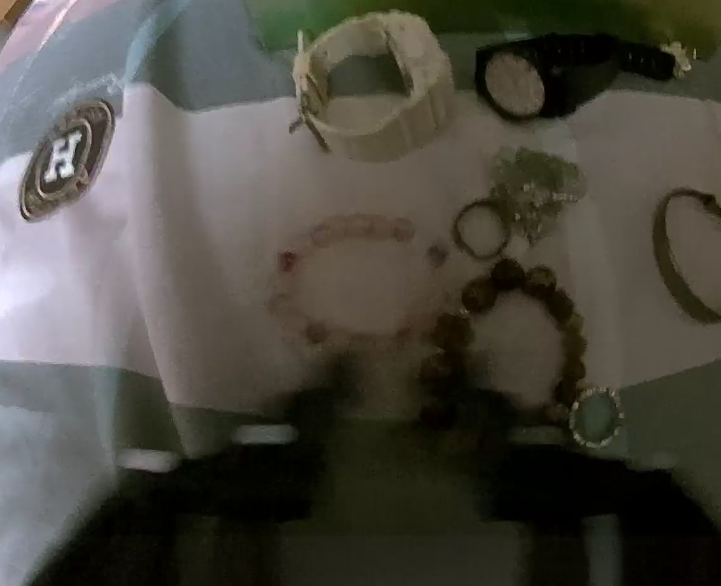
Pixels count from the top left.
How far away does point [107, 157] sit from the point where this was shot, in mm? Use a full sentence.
In camera coordinates, point [107, 157] has a depth of 159 millimetres.
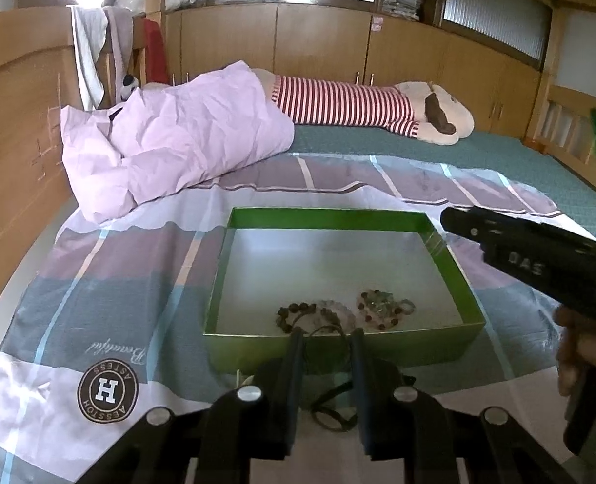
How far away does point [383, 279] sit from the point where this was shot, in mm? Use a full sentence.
In camera coordinates, point [383, 279] has a depth of 395 millimetres.
